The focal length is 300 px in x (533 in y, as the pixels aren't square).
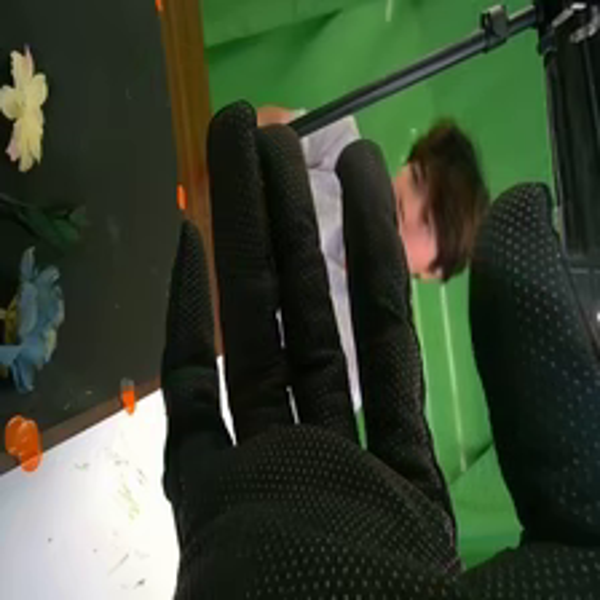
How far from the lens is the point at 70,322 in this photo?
0.21 meters

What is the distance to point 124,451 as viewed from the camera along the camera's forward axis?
24.2 centimetres

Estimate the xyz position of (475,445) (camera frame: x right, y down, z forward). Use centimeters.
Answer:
(71.4, 34.5, 124.4)

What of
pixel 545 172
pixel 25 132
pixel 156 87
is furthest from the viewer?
pixel 545 172

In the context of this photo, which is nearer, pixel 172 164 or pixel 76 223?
pixel 76 223

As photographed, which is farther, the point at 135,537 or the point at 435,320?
the point at 435,320

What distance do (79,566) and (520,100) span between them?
5.226 feet

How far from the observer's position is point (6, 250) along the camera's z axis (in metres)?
0.18

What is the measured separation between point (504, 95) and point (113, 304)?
1.50 m

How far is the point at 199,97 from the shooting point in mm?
458

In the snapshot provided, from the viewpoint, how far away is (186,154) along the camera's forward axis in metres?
0.40

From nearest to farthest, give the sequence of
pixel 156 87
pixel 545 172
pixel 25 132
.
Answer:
pixel 25 132, pixel 156 87, pixel 545 172

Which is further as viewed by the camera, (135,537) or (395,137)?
(395,137)

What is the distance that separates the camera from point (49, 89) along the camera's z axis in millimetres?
218

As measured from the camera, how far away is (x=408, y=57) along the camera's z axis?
1.29 meters

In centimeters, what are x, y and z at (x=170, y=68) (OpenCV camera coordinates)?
(-17.0, -16.5, 38.4)

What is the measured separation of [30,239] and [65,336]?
40mm

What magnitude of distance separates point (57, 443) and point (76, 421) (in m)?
0.01

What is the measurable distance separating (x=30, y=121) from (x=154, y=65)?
177 millimetres

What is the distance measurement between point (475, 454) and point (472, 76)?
35.31 inches

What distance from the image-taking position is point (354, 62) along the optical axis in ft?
4.42

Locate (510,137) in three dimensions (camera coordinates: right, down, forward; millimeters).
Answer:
(867, -376, 1254)

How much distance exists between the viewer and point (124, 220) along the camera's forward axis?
0.897 feet
